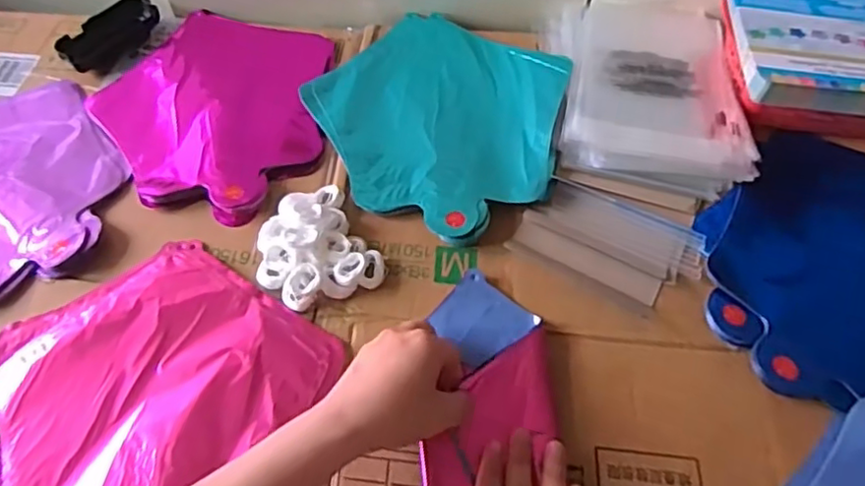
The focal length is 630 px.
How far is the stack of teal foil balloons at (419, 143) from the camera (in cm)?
58.5
